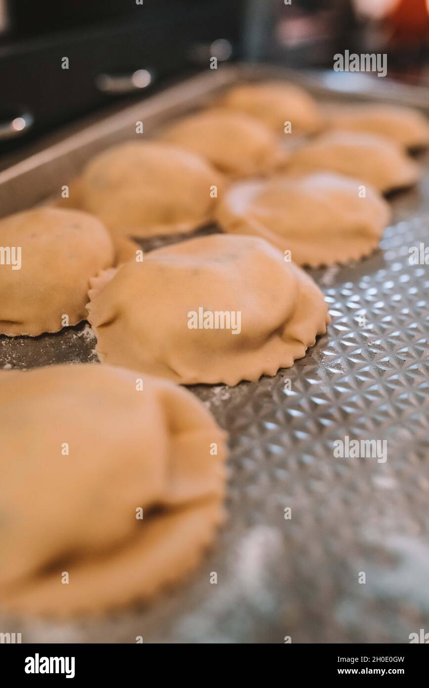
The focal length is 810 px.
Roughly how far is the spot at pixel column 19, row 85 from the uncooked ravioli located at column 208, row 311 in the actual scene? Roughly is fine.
14 centimeters
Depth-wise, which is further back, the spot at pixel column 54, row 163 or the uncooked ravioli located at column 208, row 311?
the spot at pixel column 54, row 163
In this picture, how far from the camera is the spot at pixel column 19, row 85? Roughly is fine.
32 centimeters
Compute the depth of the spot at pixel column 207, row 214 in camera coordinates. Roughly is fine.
34 centimeters
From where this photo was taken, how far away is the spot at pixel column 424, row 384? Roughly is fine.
25 centimeters
